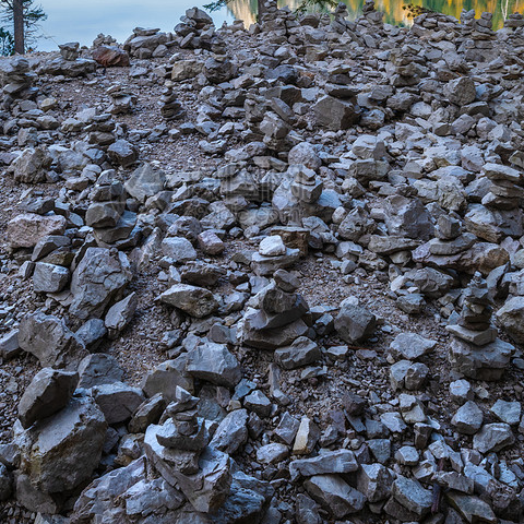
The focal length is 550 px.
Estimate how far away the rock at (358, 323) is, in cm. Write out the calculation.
Edges: (341, 303), (371, 333)
Physical size ~ 27.5 cm
Size in the image = sqrt((371 - 341)**2 + (333 - 303)**2) = 42 px
Distance from the camera = focal length * physical size / size in the image = 550 * 27.5 / 42 = 360.1 cm
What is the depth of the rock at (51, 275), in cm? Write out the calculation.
Edges: (32, 277), (70, 277)
Physical size ~ 28.4 cm
Size in the image = 70 - 32 = 38 px
Distance from the camera = focal length * physical size / size in the image = 550 * 28.4 / 38 = 411.1 cm
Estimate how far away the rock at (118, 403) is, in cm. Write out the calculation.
Edges: (91, 396), (144, 396)
Physical size ~ 30.1 cm
Size in the image = 144 - 91 = 53 px
Distance from the camera = focal length * physical size / size in the image = 550 * 30.1 / 53 = 312.4 cm
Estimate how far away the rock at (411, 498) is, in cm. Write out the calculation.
Edges: (393, 481), (430, 510)
Physical size ~ 22.4 cm
Size in the image = sqrt((430 - 393)**2 + (510 - 481)**2) = 47 px
Distance from the camera = focal length * physical size / size in the image = 550 * 22.4 / 47 = 262.1 cm
